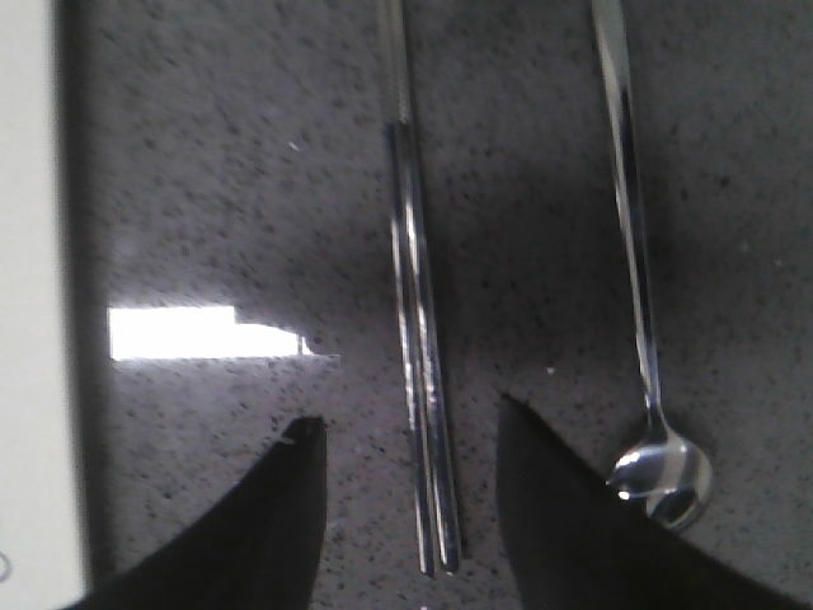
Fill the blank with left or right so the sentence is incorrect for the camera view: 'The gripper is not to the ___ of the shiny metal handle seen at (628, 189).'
Left.
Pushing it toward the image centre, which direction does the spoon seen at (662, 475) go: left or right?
Left.
